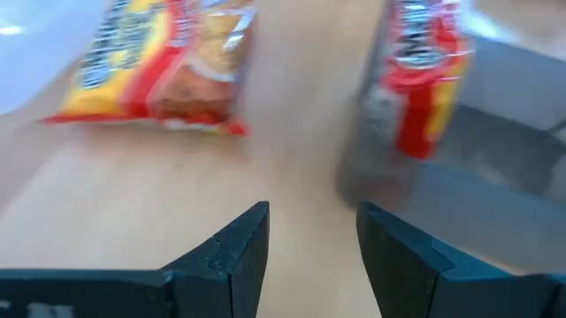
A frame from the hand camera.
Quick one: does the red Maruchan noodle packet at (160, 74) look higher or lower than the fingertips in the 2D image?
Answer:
higher
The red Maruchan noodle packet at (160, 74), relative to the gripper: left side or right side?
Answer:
left
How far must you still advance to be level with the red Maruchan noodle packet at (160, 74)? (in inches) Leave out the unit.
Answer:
3.5
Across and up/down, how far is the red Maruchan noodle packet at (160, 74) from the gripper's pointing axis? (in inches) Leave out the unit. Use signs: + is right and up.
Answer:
-3.5, 1.8
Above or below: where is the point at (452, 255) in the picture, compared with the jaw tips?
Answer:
below
